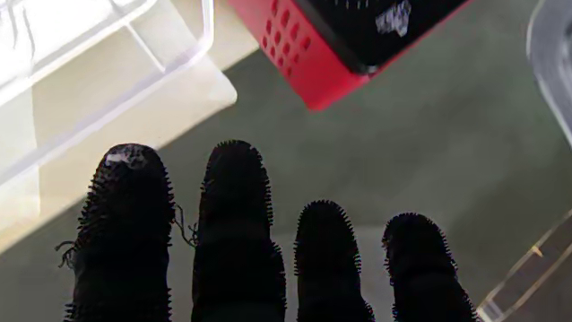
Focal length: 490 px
**Need to know the nearer one: the spot at [505, 248] or the spot at [233, 227].**
spot at [233, 227]

**Need to know the nearer one: the spot at [325, 175] or the spot at [42, 295].**
spot at [42, 295]

**Taking depth into account, what's the distance between the spot at [377, 188] and the spot at [42, 295]? Use centimeters.**
41.2

**In this picture, how far from the camera is the spot at [489, 213]? Use centimeters.**
71.1

**What is the depth value of the spot at [377, 188]? Use centimeters.**
68.3

**Compute the norm of the vector from the spot at [489, 213] to the spot at [505, 248]. Use centimeters.**
5.4

